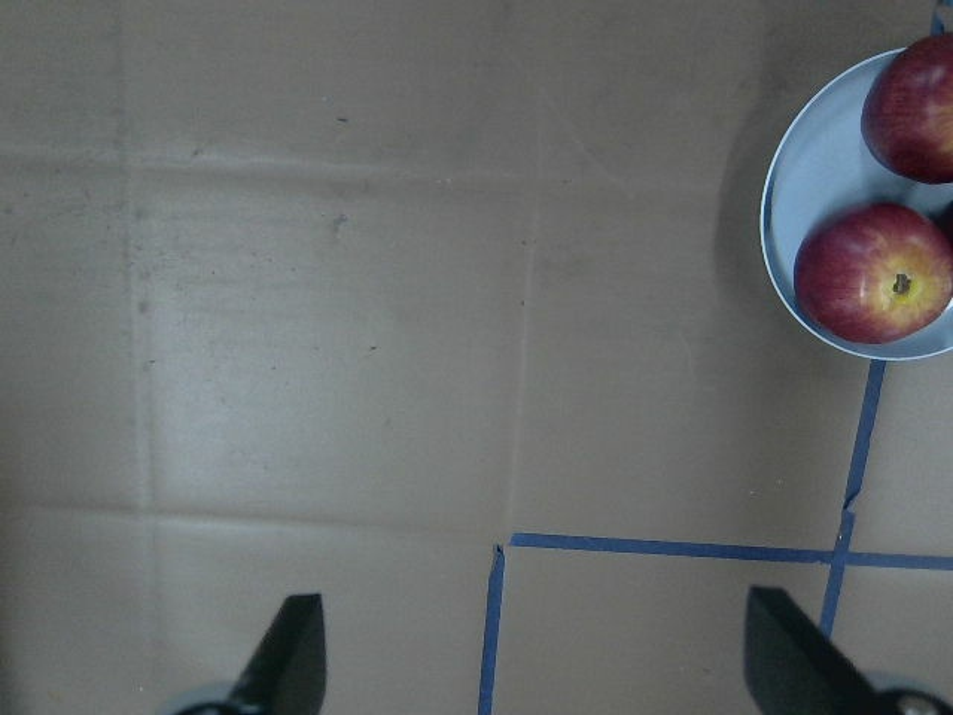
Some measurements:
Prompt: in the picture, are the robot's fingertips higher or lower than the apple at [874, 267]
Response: Lower.

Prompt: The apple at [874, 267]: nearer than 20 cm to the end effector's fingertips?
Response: No.

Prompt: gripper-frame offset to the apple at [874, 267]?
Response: Right: 19.7 cm; up: 8.7 cm; forward: 21.2 cm.

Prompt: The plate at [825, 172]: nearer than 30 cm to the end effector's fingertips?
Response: No.

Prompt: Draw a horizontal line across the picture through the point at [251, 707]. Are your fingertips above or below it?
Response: Above.

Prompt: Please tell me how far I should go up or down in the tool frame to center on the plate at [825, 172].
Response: Up: 14.6 cm.

